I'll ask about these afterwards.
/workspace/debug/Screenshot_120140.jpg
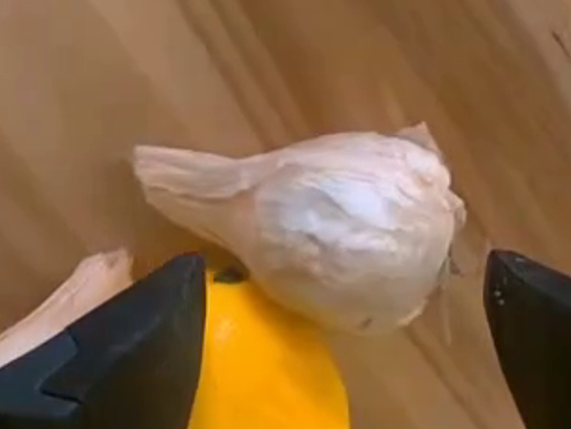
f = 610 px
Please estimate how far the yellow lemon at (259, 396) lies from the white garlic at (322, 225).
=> 3.5 centimeters
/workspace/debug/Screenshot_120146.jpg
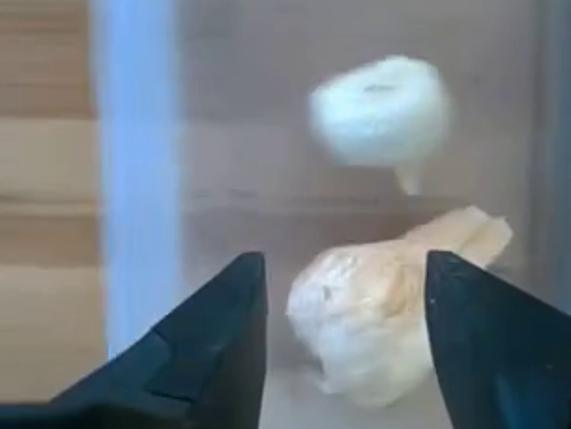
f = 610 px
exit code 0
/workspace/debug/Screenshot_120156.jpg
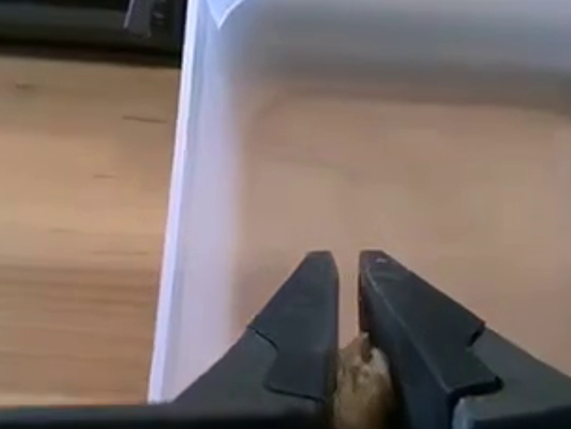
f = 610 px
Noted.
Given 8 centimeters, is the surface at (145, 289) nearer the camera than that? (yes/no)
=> no
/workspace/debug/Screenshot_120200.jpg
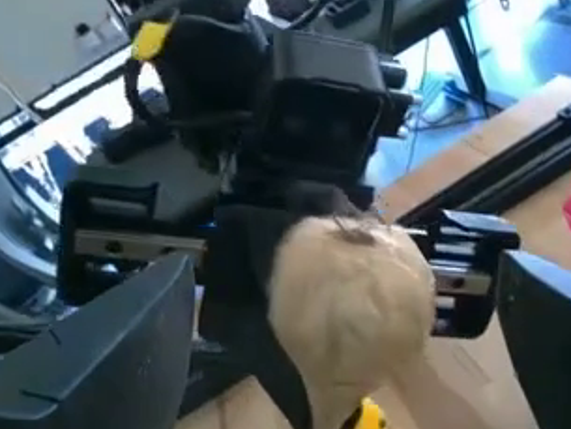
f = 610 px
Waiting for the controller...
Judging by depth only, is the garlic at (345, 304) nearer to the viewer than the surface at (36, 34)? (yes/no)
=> yes
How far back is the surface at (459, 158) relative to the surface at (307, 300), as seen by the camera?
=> 61.4 centimeters
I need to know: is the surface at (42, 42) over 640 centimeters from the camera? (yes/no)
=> no
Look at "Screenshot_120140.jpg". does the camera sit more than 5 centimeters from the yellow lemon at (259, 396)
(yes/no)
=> yes
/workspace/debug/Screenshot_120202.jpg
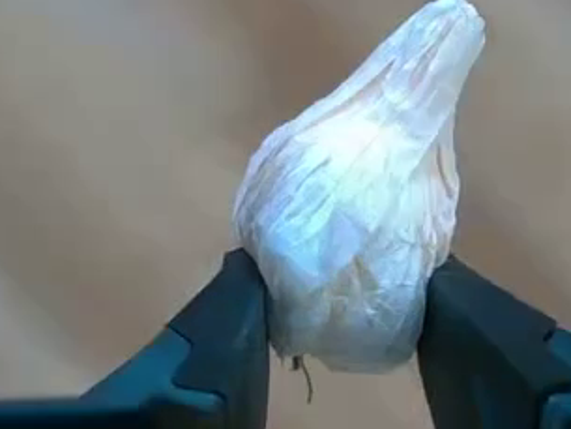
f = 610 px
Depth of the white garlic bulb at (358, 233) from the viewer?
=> 9.2 centimeters
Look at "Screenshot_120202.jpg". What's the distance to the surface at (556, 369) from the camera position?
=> 6.4 centimeters
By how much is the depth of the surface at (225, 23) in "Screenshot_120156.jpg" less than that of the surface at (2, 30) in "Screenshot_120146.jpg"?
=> 3.5 centimeters
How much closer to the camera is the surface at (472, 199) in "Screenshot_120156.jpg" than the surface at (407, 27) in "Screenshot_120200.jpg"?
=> 74.2 centimeters
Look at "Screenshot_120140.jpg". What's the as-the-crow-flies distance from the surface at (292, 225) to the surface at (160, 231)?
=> 4.7 centimeters
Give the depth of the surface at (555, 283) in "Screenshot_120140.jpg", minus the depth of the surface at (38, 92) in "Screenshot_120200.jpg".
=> -298.0 centimeters
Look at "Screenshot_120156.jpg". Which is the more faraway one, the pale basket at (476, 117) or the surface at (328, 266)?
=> the pale basket at (476, 117)
